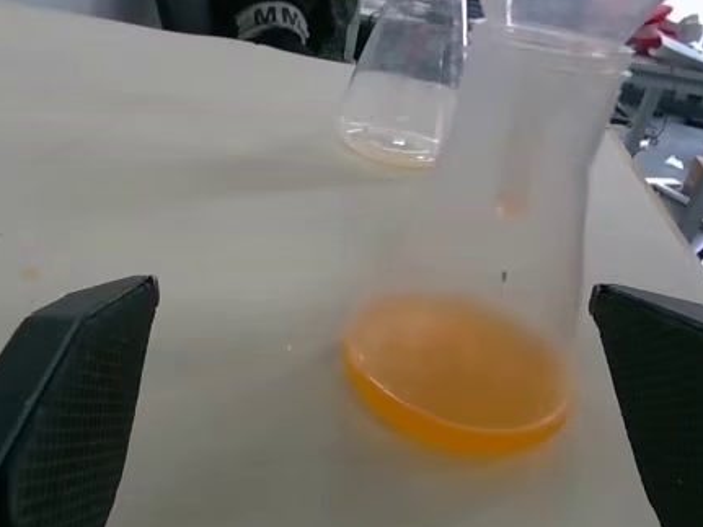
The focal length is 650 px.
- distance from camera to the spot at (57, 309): 7.7 cm
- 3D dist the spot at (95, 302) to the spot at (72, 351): 1.3 cm
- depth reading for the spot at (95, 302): 8.1 cm
